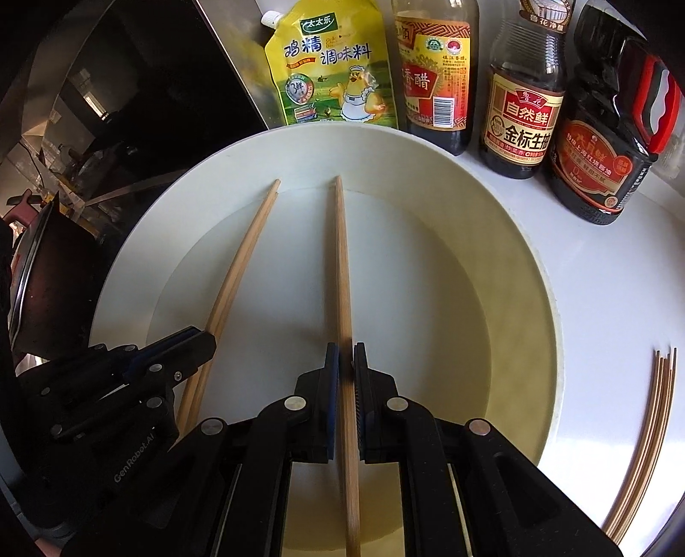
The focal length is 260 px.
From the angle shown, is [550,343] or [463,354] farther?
[463,354]

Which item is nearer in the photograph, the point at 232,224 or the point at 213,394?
the point at 213,394

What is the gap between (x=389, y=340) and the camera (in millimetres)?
144

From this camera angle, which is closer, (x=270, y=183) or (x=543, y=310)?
(x=543, y=310)

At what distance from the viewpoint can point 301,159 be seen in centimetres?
17.3

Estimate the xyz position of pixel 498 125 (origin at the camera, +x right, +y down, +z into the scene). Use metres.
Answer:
(0.126, -0.135, 0.156)

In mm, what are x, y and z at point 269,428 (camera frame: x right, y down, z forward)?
(-21, 38, 64)

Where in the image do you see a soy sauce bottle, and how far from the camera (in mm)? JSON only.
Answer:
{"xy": [524, 115], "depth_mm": 128}

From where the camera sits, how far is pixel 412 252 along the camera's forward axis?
0.523ft

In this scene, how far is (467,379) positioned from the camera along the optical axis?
0.126 m

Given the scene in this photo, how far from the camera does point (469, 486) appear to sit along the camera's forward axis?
0.159 feet

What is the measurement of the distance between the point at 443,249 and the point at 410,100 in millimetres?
137

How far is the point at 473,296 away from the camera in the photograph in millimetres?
141

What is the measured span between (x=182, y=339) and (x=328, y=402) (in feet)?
0.323

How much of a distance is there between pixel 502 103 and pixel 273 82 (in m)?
0.227

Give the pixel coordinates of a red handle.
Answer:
[666,120]

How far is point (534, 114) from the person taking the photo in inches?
4.80

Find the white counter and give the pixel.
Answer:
(600, 274)

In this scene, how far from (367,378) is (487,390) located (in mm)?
77

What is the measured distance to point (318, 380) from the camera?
3.60 inches
